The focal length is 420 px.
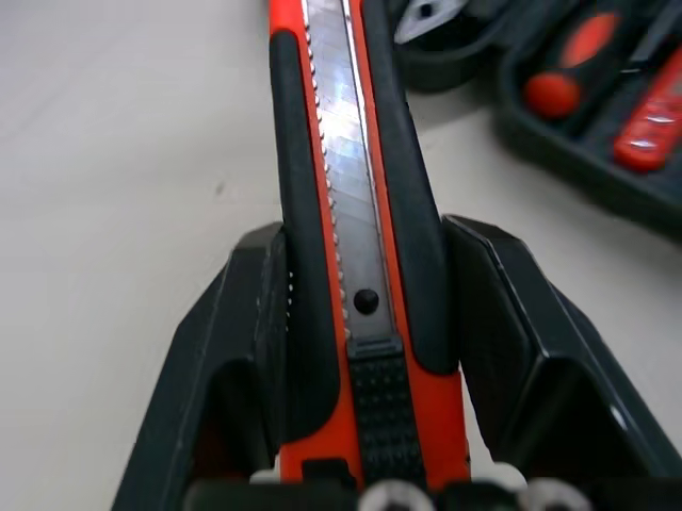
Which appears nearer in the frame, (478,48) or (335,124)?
(335,124)

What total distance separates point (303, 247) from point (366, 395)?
33 millimetres

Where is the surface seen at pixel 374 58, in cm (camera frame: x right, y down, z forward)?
(0.9, -5.0, 10.5)

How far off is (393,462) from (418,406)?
11 mm

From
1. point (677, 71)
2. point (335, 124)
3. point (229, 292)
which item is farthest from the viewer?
point (677, 71)

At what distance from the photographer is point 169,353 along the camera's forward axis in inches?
2.44

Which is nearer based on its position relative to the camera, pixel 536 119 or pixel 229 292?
pixel 229 292

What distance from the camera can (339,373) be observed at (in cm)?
8.0

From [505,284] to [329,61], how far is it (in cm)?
7.3

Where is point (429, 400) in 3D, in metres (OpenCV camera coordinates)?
(0.017, 0.027, 0.078)

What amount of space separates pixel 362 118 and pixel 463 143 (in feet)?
0.356

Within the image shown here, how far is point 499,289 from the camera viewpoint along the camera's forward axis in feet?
0.212

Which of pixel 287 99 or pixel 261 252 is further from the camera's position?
pixel 287 99

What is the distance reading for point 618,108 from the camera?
0.180 meters

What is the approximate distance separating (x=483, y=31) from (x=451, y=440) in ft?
0.640

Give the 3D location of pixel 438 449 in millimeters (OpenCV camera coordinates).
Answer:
(18, 36, 76)

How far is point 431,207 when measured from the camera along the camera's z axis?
0.299 ft

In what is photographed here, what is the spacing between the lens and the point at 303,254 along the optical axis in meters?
0.089

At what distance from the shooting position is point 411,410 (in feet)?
0.252

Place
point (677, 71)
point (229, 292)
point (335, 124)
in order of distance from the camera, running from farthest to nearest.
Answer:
point (677, 71) > point (335, 124) > point (229, 292)

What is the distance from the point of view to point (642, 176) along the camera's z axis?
6.25 inches

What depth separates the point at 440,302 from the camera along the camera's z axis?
8.3 centimetres

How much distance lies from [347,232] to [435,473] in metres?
0.050
